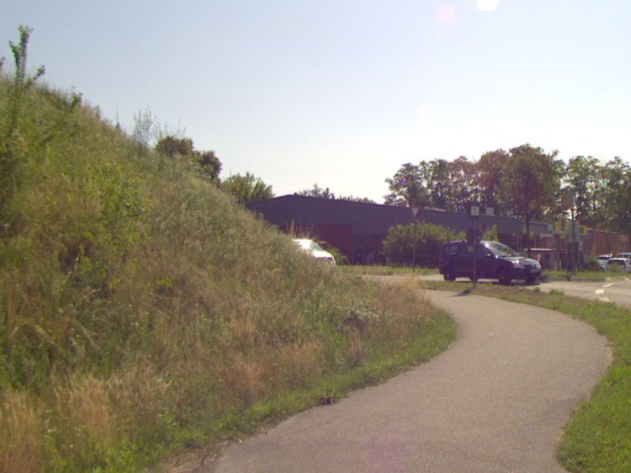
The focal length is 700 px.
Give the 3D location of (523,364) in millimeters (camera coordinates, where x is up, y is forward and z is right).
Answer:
(-1577, 8672, 2664)

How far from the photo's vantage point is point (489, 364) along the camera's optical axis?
889cm

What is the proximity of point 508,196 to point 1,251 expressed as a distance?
24.7 meters

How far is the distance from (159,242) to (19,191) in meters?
2.04

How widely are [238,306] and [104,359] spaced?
265 cm

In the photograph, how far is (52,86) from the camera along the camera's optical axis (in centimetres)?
1606

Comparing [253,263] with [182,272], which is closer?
[182,272]

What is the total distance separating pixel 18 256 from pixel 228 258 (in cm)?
350

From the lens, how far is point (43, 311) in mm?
7665

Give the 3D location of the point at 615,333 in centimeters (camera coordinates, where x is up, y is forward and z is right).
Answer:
(-145, 1042, 467)

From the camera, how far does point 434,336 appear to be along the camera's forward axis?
35.5ft

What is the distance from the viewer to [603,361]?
27.9 feet

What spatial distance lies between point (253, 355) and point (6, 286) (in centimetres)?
266

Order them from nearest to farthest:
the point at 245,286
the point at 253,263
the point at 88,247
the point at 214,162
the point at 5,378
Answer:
1. the point at 5,378
2. the point at 88,247
3. the point at 245,286
4. the point at 253,263
5. the point at 214,162

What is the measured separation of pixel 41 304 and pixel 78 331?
0.47 meters

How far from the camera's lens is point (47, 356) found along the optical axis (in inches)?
289

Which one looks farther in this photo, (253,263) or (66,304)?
(253,263)

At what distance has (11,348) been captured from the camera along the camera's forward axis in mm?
7168

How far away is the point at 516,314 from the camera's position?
1469 centimetres

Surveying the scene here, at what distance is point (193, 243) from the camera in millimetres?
11343

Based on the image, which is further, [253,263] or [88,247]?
[253,263]

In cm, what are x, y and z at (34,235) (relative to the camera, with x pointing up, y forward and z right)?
(0, 944, -363)

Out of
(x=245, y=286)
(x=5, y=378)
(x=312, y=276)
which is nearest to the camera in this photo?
(x=5, y=378)
